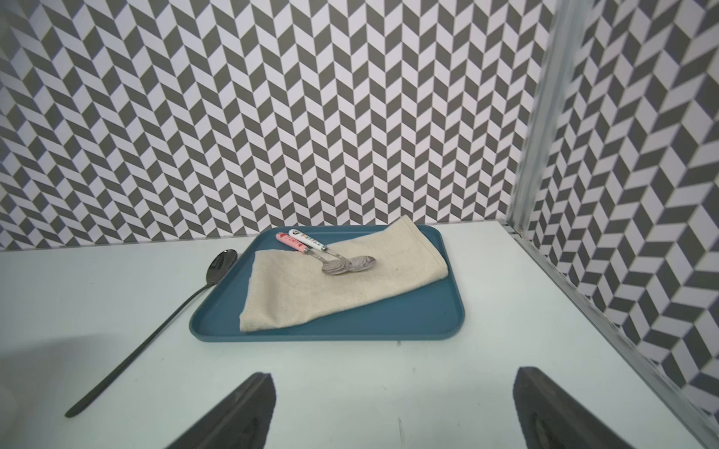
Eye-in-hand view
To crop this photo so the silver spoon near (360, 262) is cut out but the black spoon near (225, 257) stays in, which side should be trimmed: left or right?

right

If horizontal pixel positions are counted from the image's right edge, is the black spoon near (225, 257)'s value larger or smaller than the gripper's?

larger

